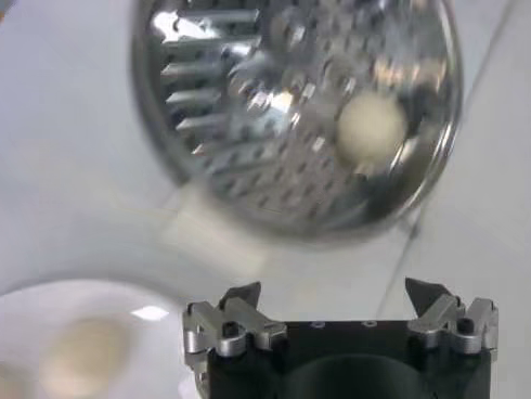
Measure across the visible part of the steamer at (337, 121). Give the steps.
Physical span ≈ 27.6 cm
Edges: (144, 121), (457, 121)
Apparent span = 457 - 144 = 313 px
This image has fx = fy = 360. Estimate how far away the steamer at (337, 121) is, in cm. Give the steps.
Distance from the camera = focal length * physical span / apparent span = 360 * 27.6 / 313 = 31.7 cm
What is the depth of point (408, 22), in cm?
37.5
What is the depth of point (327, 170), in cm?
37.0
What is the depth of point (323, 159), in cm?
36.7
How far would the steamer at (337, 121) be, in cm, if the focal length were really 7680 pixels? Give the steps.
Distance from the camera = focal length * physical span / apparent span = 7680 * 27.6 / 313 = 677.2 cm
